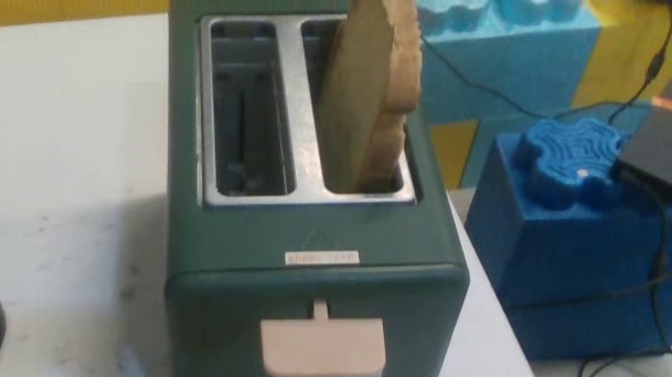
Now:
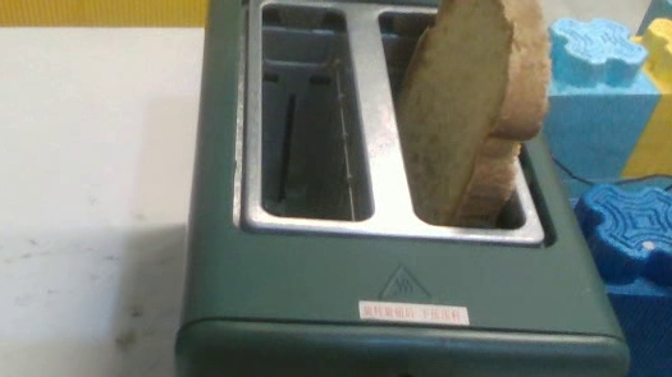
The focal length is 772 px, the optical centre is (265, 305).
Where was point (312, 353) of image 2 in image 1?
[256, 289]
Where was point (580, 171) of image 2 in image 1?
[532, 104]
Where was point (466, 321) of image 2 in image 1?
[357, 260]
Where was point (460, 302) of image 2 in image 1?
[353, 247]
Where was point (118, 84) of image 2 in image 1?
[100, 74]
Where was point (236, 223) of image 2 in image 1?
[199, 201]
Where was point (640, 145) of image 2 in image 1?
[586, 75]
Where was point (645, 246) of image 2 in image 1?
[580, 173]
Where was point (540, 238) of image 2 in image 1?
[412, 197]
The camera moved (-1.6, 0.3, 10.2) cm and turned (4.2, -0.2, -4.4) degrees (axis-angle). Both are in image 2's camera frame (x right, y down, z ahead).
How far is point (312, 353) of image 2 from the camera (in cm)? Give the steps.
Match in image 1: (256, 289)
Lens distortion: small
Without the rotation = (256, 289) rotated by (-4.2, 0.2, 4.4) degrees = (258, 345)
Parallax in x = 258 − 312 = -54 px
Pixels from centre = 258 − 265 = -7 px
Depth = (focal length × move right − pixels from centre × move ahead) / parallax = (772 × (-1.6) − (-7) × 10.2) / (-54) = (-1235.2 − (-71.4)) / (-54) = -1163.8 / (-54) = 21.6 cm
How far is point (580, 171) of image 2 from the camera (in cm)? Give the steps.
Match in image 1: (532, 104)
Lens distortion: small
Without the rotation = (532, 104) rotated by (-4.2, 0.2, 4.4) degrees = (543, 184)
Parallax in x = 543 − 580 = -37 px
Pixels from centre = 543 − 265 = 278 px
Depth = (focal length × move right − pixels from centre × move ahead) / parallax = (772 × (-1.6) − 278 × 10.2) / (-37) = (-1235.2 − 2835.6) / (-37) = -4070.8 / (-37) = 110.0 cm
